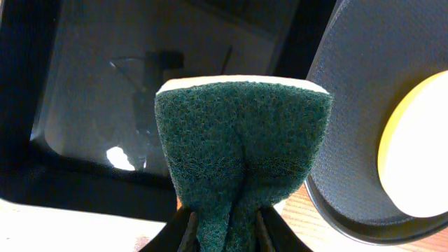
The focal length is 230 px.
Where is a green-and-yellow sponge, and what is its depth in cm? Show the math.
Location: (241, 141)
Opposite edges: (167, 163), (313, 163)
Span in the image = 313 − 167 = 146 px
True span ≈ 5.2 cm
Depth = focal length × true span ÷ span in the image = 230 × 5.2 ÷ 146 = 8.2 cm
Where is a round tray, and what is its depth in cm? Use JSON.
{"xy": [371, 64], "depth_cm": 23.4}
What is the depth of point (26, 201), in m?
0.144
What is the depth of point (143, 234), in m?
0.217
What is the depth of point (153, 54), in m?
0.179
